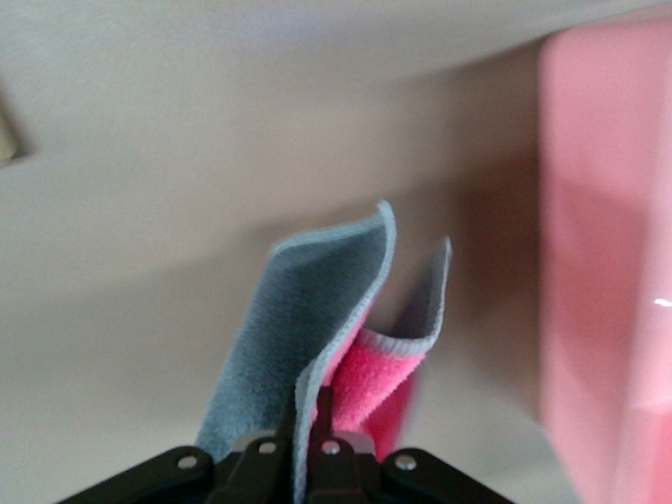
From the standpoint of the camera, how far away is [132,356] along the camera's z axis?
282 millimetres

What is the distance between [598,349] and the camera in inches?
9.47

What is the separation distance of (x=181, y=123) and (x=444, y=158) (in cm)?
13.9

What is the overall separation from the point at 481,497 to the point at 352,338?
0.251 ft

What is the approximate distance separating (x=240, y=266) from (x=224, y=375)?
9.9 centimetres

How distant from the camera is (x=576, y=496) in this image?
16.07 inches

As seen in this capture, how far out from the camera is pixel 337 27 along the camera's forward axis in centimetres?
21.4

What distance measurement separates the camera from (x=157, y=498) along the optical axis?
9.9 cm

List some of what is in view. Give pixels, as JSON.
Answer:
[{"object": "cloth", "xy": [337, 329]}]

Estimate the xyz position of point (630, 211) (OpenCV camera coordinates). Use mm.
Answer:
(124, -17, 188)

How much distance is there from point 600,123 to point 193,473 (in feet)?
0.666

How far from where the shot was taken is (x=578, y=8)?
223 mm

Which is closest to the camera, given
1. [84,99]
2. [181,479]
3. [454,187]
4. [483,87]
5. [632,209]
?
[181,479]

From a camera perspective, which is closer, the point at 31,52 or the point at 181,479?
the point at 181,479

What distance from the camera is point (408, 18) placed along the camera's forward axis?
0.709ft

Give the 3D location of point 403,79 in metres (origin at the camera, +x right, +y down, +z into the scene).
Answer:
(0.034, -0.087, 0.229)

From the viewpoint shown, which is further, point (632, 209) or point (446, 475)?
point (632, 209)

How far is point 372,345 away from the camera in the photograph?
0.175m
